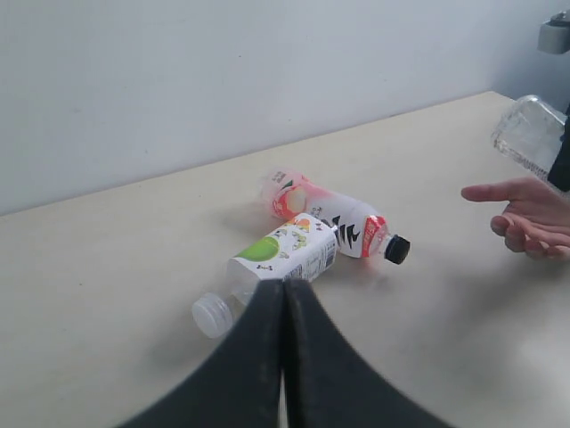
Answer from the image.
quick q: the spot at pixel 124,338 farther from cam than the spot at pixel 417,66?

No.

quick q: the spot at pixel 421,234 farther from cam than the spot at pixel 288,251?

Yes.

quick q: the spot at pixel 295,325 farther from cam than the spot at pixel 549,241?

No.

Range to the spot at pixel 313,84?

73.2 centimetres.

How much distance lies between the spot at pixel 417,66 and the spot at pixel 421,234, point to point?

39.4 centimetres.

